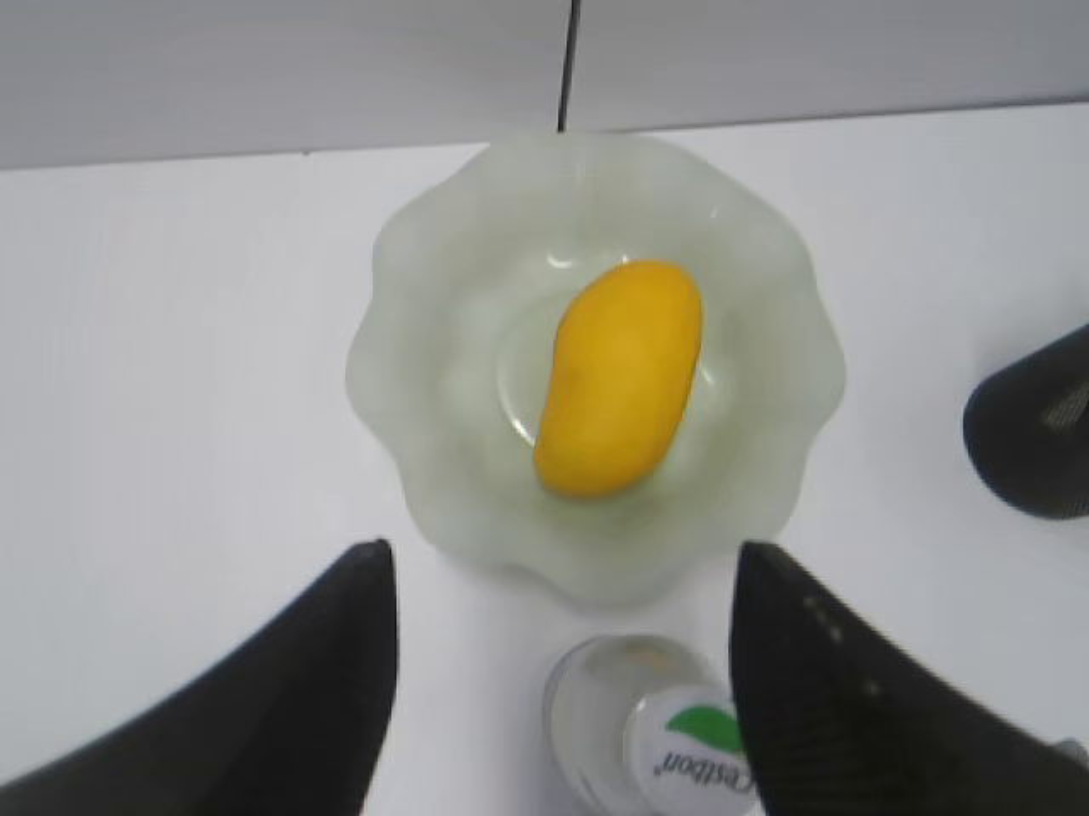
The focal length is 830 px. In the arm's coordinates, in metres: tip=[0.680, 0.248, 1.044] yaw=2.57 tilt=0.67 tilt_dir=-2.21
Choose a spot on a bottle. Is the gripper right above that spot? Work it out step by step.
Bottle: at (640, 721)
Where the gripper would land: (518, 636)
Error right in the image ~ 0.027 m
Error up in the image ~ -0.021 m
Image right, in the arm's axes = (cos(yaw), sin(yaw)) = (cos(2.57), sin(2.57)) = (-0.841, 0.541)
Image up, in the arm's axes = (-sin(yaw), cos(yaw)) = (-0.541, -0.841)
Move = error right * image right + error up * image up = 0.027 * (-0.841, 0.541) + (-0.021) * (-0.541, -0.841) = (-0.011, 0.032) m
Goal = tip + move = (0.680, 0.248) + (-0.011, 0.032) = (0.669, 0.280) m
Distance to move = sqrt((-0.011)**2 + 0.032**2) = 0.034 m
Lined up (within 0.02 m)? 0.034 >= 0.02, so no
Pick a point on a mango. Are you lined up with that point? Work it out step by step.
Mango: at (625, 352)
Where the gripper would land: (518, 636)
Error right in the image ~ 0.042 m
Error up in the image ~ 0.115 m
Image right, in the arm's axes = (cos(yaw), sin(yaw)) = (cos(2.57), sin(2.57)) = (-0.841, 0.541)
Image up, in the arm's axes = (-sin(yaw), cos(yaw)) = (-0.541, -0.841)
Move = error right * image right + error up * image up = 0.042 * (-0.841, 0.541) + 0.115 * (-0.541, -0.841) = (-0.098, -0.074) m
Goal = tip + move = (0.680, 0.248) + (-0.098, -0.074) = (0.582, 0.174) m
Distance to move = sqrt((-0.098)**2 + (-0.074)**2) = 0.123 m
Lined up (within 0.02 m)? 0.123 >= 0.02, so no
